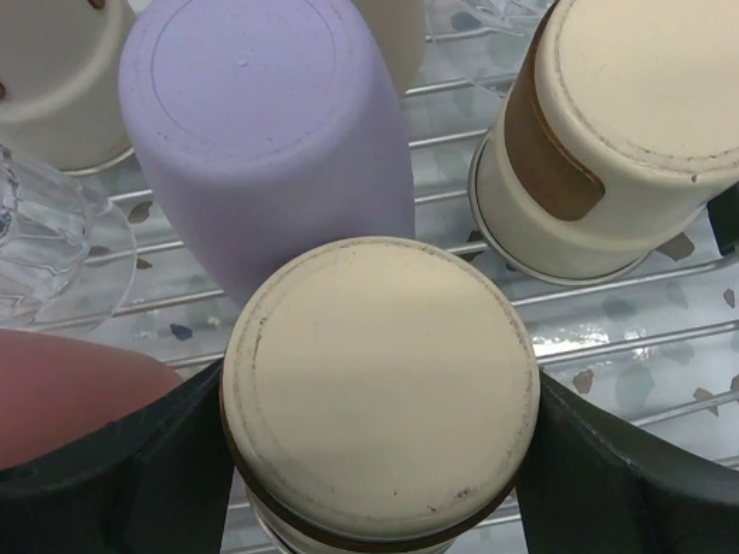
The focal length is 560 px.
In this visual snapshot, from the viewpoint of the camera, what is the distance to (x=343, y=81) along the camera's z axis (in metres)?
0.11

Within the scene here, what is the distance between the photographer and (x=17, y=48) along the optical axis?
0.543ft

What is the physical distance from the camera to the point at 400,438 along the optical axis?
102 mm

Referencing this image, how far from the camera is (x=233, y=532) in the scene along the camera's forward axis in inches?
9.10

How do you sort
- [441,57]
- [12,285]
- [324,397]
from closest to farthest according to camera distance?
[324,397], [12,285], [441,57]

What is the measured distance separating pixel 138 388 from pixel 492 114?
8.01 inches

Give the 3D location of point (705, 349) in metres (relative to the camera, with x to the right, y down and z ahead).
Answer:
(0.150, 0.032, 0.242)

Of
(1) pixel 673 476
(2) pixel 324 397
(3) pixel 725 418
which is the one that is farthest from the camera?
(3) pixel 725 418

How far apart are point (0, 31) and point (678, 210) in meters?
0.19

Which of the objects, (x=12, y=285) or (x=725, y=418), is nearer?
(x=12, y=285)

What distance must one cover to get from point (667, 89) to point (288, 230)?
3.73 inches

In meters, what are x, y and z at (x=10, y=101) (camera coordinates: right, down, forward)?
(-0.114, -0.056, 0.180)

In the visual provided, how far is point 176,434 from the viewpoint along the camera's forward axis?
3.88 inches

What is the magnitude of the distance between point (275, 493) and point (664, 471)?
0.06 m

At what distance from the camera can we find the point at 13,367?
12.0cm

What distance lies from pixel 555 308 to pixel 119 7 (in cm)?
20.7

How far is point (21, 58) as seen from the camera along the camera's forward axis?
0.553 ft

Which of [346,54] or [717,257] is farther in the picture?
[717,257]

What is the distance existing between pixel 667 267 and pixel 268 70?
0.701ft

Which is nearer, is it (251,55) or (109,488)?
(109,488)

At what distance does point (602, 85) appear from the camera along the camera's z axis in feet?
0.43

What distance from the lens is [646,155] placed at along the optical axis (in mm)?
129

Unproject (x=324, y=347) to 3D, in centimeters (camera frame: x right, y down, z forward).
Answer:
(-0.9, 1.4, 10.9)
